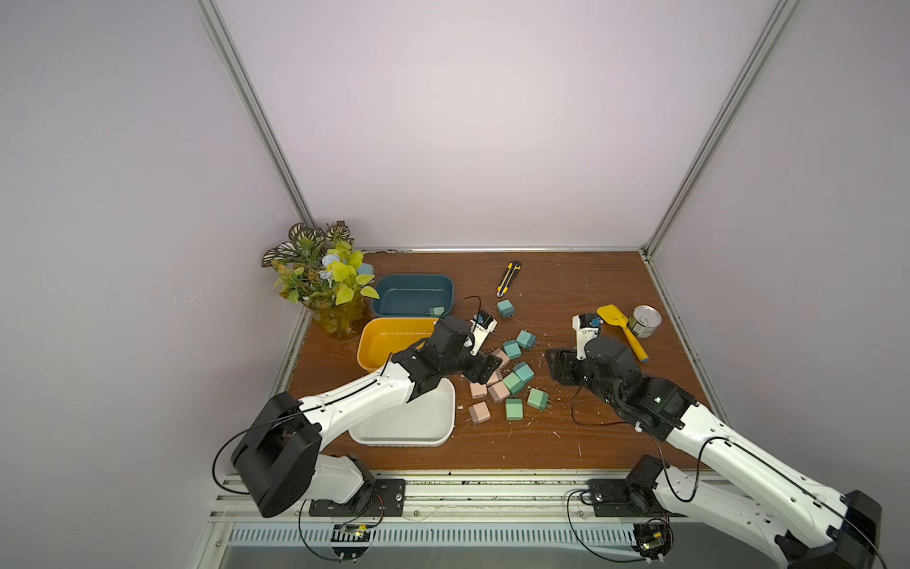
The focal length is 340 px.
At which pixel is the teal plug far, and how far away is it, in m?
(506, 308), 1.041 m
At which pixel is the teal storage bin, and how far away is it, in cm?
(398, 294), 110.5 cm
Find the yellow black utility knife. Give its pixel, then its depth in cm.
(513, 269), 115.6 cm
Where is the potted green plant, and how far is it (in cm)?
(325, 273), 82.6 cm
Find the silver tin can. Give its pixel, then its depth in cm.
(645, 318), 97.5 cm
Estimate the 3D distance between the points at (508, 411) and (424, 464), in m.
0.231
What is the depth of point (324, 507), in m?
0.737
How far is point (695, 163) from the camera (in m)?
0.975
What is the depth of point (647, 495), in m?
0.641
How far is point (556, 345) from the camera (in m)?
0.992
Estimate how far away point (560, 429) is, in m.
0.844
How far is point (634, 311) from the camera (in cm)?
99.0
